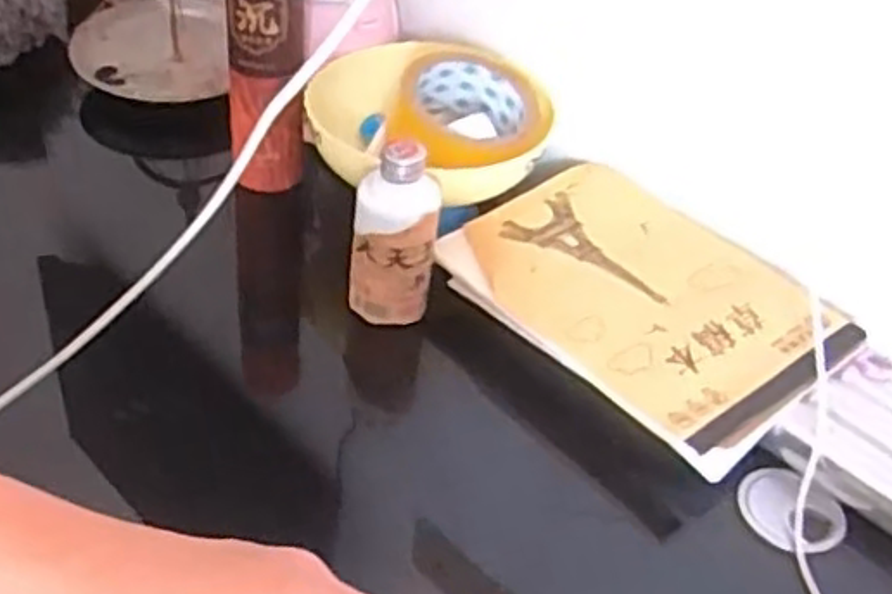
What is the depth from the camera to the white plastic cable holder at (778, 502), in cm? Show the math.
Opposite edges: (739, 484), (842, 542)
Actual size across the line of sight ≈ 6.6 cm
Apparent size = √((842 - 739)² + (542 - 484)²) = 118 px
Focal length ≈ 980 px
Depth = focal length × actual size / apparent size = 980 × 6.6 / 118 = 54.8 cm
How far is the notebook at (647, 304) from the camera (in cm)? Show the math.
Opposite edges: (509, 198), (786, 407)
Actual size across the line of sight ≈ 21.8 cm
Apparent size = √((786 - 509)² + (407 - 198)²) = 347 px
Depth = focal length × actual size / apparent size = 980 × 21.8 / 347 = 61.6 cm
